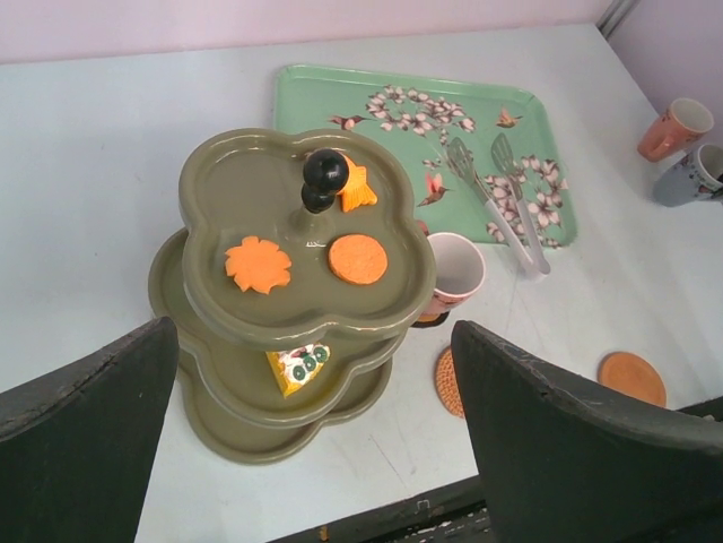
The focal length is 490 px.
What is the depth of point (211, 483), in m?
0.509
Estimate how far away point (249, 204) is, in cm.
36.2
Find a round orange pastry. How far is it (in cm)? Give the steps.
Position in the image: (355, 253)
Edges: (329, 259), (386, 259)
Size in pixels = 386 − 329 = 57 px
Actual size ≈ 4.3 cm
Distance = focal length × actual size / size in pixels = 490 × 4.3 / 57 = 37.0 cm
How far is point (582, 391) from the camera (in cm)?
8.9
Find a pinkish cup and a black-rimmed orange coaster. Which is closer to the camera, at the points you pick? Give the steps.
Pinkish cup: at (459, 259), depth ≈ 56.4 cm
Black-rimmed orange coaster: at (628, 373), depth ≈ 63.0 cm
Depths: 56.4 < 63.0
Answer: pinkish cup
